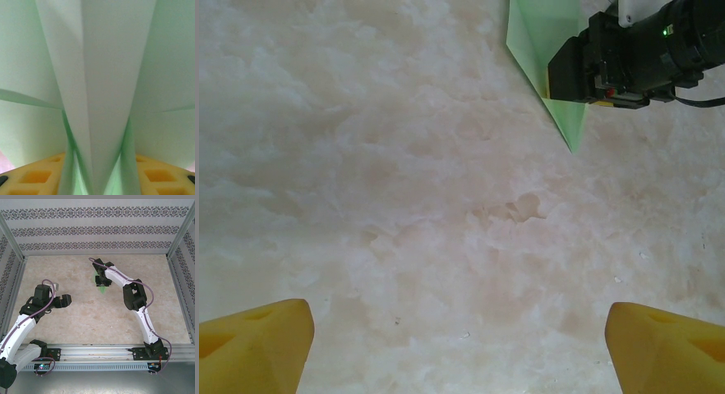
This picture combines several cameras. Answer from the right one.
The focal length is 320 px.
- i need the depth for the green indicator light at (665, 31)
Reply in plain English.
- Roughly 0.238 meters.
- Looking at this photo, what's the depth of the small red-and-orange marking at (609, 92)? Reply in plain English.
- About 0.279 meters from the camera.
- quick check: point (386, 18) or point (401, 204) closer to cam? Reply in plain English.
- Point (401, 204), by the look of it.
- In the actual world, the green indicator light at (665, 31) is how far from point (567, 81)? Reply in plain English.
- 0.085 meters
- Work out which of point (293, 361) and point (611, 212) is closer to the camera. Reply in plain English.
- Point (293, 361), it seems.
